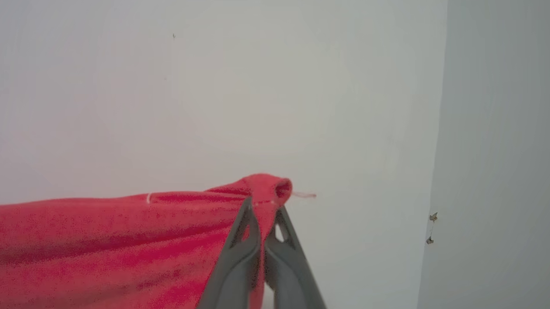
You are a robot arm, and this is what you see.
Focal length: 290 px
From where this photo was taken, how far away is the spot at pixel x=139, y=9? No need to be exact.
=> roughly 0.36 m
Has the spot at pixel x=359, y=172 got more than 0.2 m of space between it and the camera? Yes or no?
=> yes
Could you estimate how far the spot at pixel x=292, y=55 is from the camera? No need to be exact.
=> roughly 0.39 m
